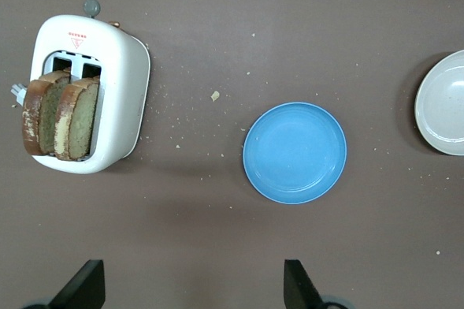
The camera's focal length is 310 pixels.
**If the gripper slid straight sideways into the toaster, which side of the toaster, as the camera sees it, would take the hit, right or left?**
Right

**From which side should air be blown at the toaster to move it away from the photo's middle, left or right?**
Right

